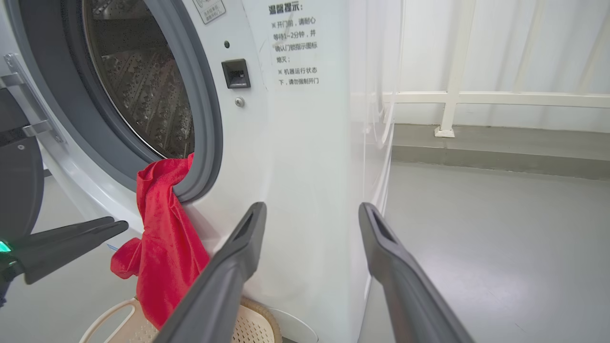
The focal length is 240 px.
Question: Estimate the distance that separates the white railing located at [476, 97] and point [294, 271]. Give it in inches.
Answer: 38 inches

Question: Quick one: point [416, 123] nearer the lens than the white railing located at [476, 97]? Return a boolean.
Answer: False

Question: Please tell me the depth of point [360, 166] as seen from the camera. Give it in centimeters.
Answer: 21 centimeters

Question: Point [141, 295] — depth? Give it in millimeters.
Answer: 371 millimeters

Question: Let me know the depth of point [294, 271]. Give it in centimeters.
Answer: 28 centimeters

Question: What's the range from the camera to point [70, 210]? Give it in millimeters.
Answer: 948 millimeters

